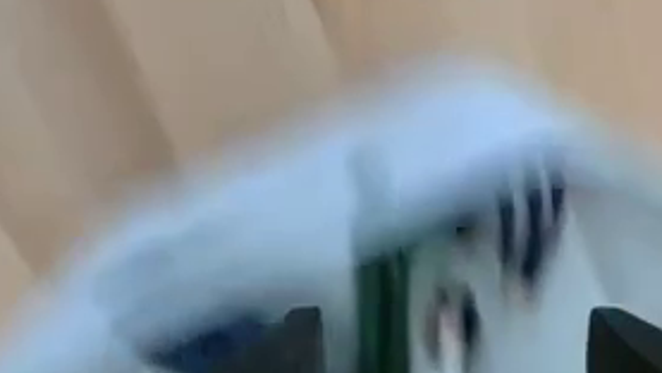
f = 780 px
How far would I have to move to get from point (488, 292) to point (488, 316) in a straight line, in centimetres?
0.7 centimetres

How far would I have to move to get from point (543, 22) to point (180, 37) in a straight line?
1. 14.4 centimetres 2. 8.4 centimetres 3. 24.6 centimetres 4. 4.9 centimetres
2.

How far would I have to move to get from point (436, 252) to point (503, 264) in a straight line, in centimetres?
1.9 centimetres

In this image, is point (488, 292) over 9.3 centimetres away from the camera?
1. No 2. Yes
2.

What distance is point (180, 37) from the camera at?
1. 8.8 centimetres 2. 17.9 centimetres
2.

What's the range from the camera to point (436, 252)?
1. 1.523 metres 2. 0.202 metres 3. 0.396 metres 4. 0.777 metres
2.

